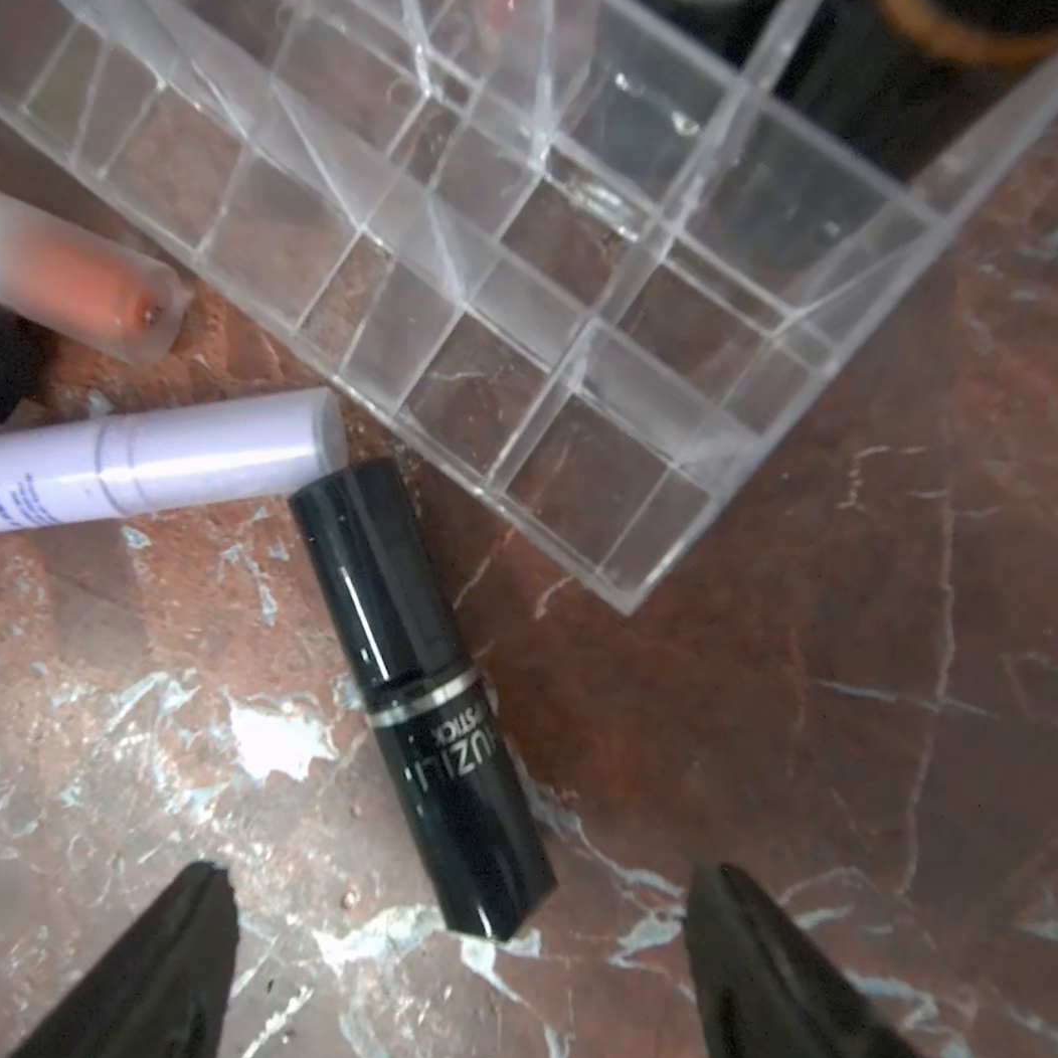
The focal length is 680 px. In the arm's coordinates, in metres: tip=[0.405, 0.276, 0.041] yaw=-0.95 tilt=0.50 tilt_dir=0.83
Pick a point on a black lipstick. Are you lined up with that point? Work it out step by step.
Black lipstick: at (414, 669)
Where the gripper would land: (470, 845)
Offset right in the image: about -0.009 m
Offset up in the image: about 0.026 m
Image right, in the arm's axes = (cos(yaw), sin(yaw)) = (cos(-0.95), sin(-0.95)) = (0.582, -0.813)
Image up, in the arm's axes = (-sin(yaw), cos(yaw)) = (0.813, 0.582)
Move = offset right * image right + offset up * image up = -0.009 * (0.582, -0.813) + 0.026 * (0.813, 0.582) = (0.016, 0.022) m
Goal = tip + move = (0.405, 0.276) + (0.016, 0.022) = (0.421, 0.298) m
Length of the move = sqrt(0.016^2 + 0.022^2) = 0.027 m
Lined up (within 0.02 m)? 0.027 >= 0.02, so no
